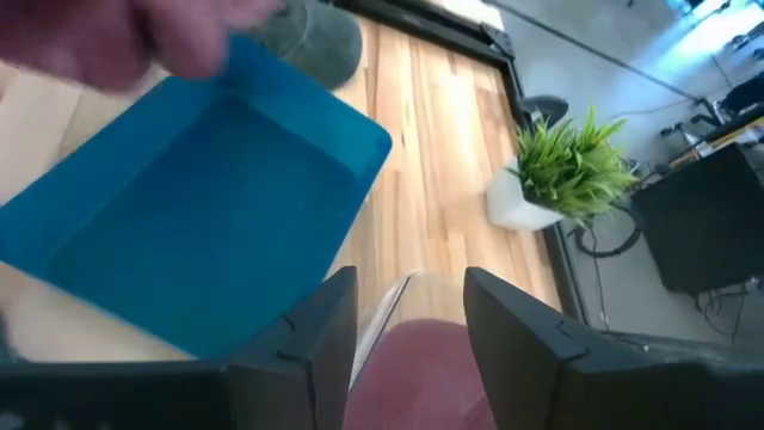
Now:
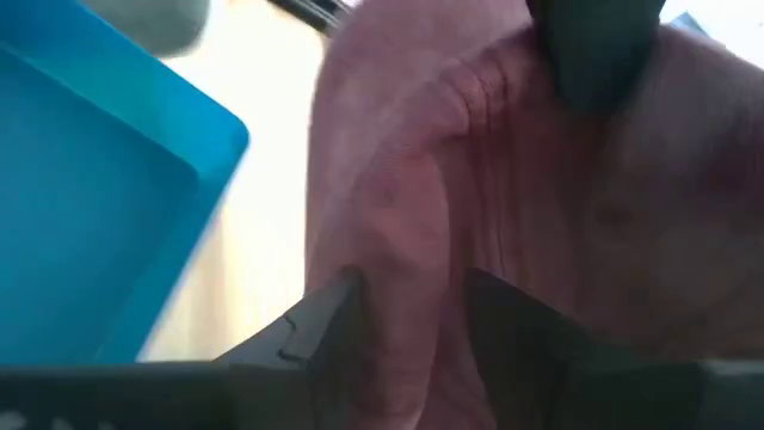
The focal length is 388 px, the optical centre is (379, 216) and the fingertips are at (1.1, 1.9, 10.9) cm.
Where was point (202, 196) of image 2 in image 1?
[358, 189]
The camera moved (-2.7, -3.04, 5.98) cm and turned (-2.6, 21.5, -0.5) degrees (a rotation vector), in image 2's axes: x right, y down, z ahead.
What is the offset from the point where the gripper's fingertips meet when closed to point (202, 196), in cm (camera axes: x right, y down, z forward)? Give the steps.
Match in image 1: (358, 189)
Lens distortion: small
Corrected for the turn = (358, 189) rotated by (2.6, -21.5, 0.5) degrees = (201, 167)
Parallax in y = 167 − 196 = -29 px
Pixels from centre = 167 − 216 = -49 px
Depth = (focal length × move down − pixels from centre × move ahead) ÷ parallax = (388 × (-3.04) − (-49) × 5.98) ÷ (-29) = (-1179.52 − (-293.02)) ÷ (-29) = -886.5 ÷ (-29) = 30.6 cm
Right of the camera = (x − centre x) × depth ÷ focal length = (202 − 379) × 30.6 ÷ 388 = -14.0 cm
Down from the camera = (y − centre y) × depth ÷ focal length = (196 − 216) × 30.6 ÷ 388 = -1.6 cm
Offset = (right, down, depth) − fingertips = (-14.0, -1.6, 30.6) − (1.1, 1.9, 10.9) = (-15.1, -3.5, 19.7) cm
Between the fingers? no
